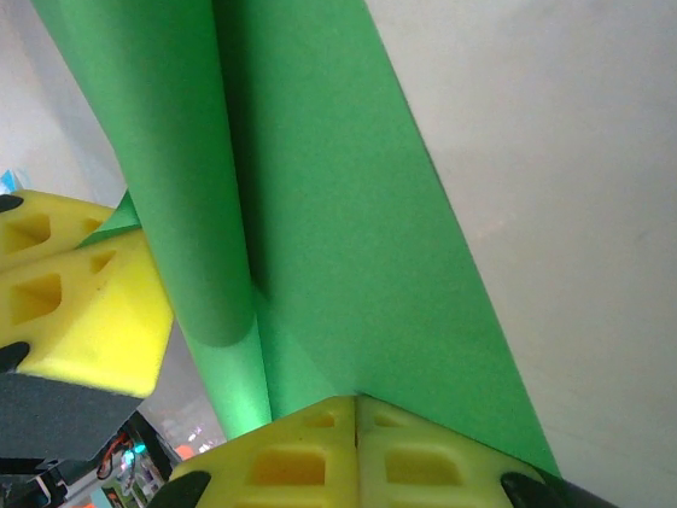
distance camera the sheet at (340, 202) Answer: Maybe 6.9 cm.
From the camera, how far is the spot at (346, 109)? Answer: Looks like 6.0 cm.
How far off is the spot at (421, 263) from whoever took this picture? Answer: Depth: 6.3 cm.
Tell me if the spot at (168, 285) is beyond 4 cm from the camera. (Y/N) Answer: Y.
